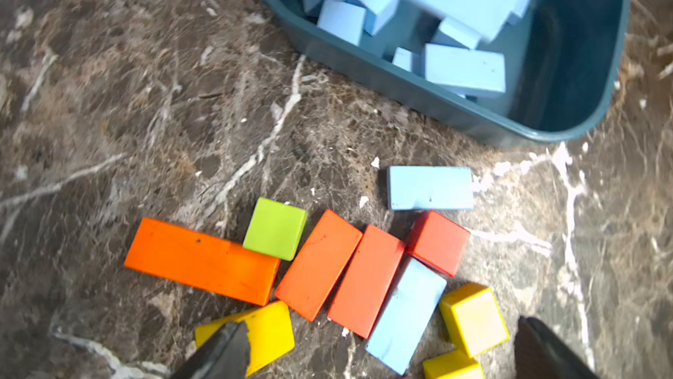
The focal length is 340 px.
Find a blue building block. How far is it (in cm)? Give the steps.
Location: (409, 306)
Opposite edges: (384, 306), (426, 325)
Apparent size = sqrt((426 - 384)^2 + (325 - 306)^2) = 46 px
True size: about 3.0 cm
Depth = focal length * true size / apparent size = 340 * 3.0 / 46 = 22.2 cm
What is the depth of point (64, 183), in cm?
22.4
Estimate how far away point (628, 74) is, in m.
0.305
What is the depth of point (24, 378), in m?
0.196
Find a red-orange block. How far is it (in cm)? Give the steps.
Location: (198, 259)
Opposite edges: (133, 241), (273, 281)
Apparent size = sqrt((273 - 133)^2 + (281 - 241)^2) = 146 px
True size: about 8.8 cm
Depth = focal length * true size / apparent size = 340 * 8.8 / 146 = 20.5 cm
